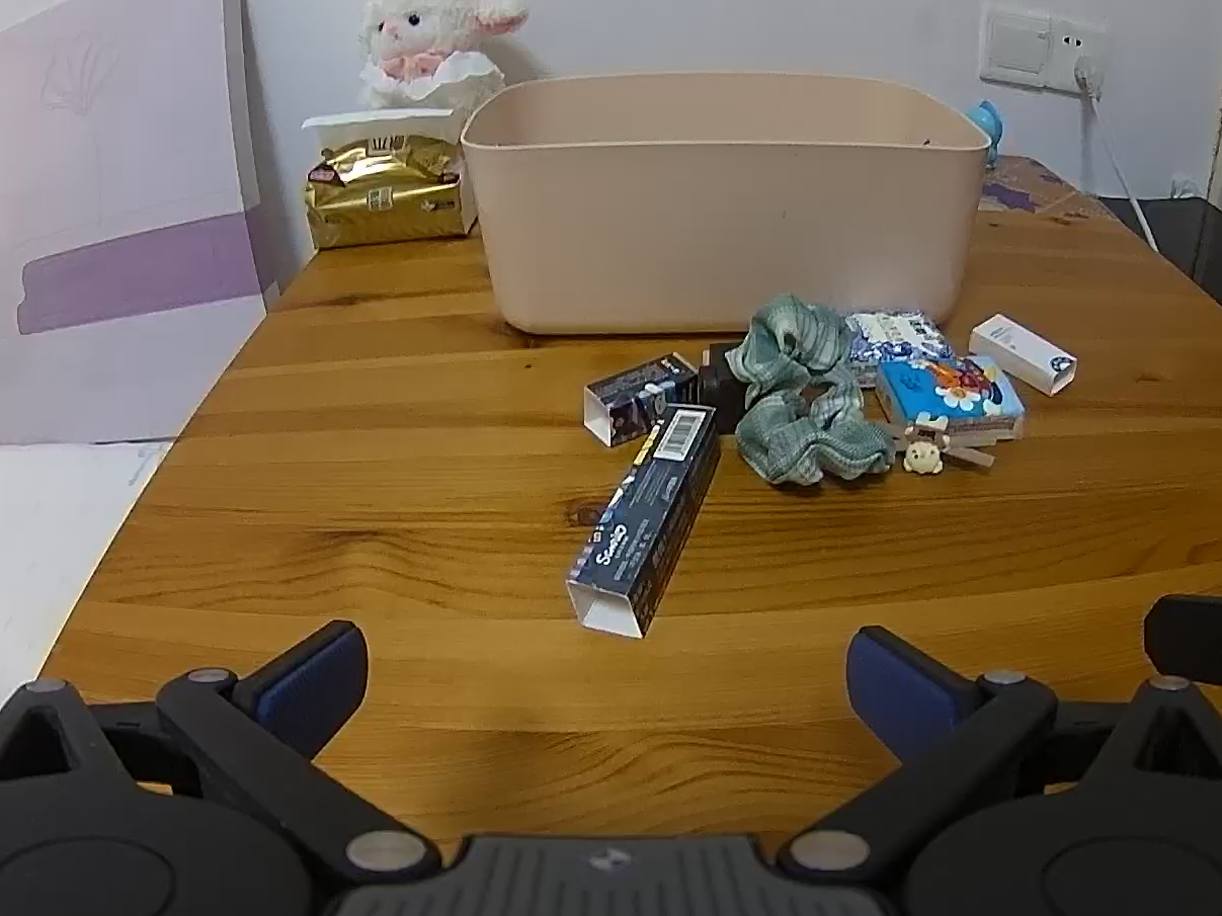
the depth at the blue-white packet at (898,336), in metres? Roughly 0.377 metres from the viewpoint.
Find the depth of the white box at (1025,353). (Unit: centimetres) Roughly 37.4 centimetres.
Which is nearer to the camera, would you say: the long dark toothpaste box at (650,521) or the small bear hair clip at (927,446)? the long dark toothpaste box
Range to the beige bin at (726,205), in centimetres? The camera is 36.3 centimetres from the beige bin at (726,205).
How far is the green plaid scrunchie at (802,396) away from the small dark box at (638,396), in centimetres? About 7.5 centimetres.
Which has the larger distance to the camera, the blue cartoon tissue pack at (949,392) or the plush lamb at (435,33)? The plush lamb is further away.
